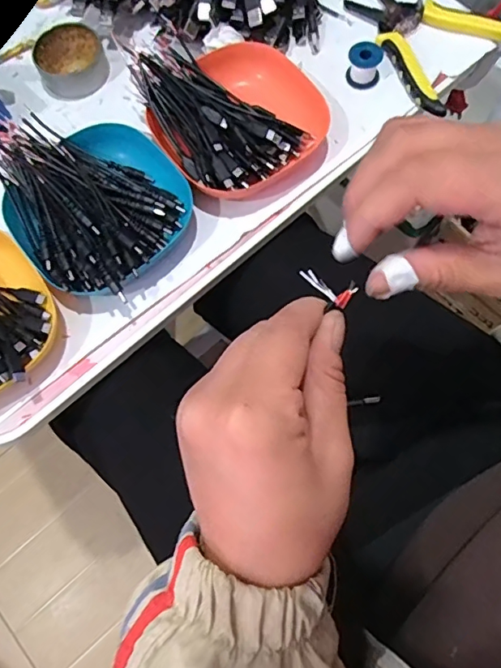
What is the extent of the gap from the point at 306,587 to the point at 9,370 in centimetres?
26.3

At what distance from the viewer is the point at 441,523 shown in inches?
11.92

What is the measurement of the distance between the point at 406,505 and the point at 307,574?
0.775 feet

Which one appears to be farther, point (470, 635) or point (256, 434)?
point (470, 635)

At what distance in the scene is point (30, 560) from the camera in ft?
2.81

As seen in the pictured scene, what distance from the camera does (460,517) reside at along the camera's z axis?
0.29 meters

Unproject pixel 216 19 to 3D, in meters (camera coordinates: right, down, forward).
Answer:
(-0.030, -0.280, 0.453)

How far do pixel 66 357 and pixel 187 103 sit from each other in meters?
0.23

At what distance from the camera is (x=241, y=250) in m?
0.42

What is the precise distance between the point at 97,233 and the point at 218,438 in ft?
0.86

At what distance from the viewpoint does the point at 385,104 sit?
0.46m

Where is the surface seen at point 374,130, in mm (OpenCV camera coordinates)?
(109, -180, 448)

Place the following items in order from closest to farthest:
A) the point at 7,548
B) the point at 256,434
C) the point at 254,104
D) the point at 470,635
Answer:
the point at 256,434, the point at 470,635, the point at 254,104, the point at 7,548

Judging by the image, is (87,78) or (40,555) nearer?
(87,78)

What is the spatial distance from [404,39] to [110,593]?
879mm

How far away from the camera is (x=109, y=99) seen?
0.48 metres

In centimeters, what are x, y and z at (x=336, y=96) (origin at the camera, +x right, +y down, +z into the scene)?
(7.9, -21.8, 46.4)

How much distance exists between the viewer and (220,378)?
195mm

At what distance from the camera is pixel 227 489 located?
18.7cm

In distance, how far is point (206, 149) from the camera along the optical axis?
40.7cm

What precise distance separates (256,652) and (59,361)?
0.908 ft

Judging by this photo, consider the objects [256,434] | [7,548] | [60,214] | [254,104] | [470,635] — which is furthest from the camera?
[7,548]

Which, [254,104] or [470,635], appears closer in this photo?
[470,635]
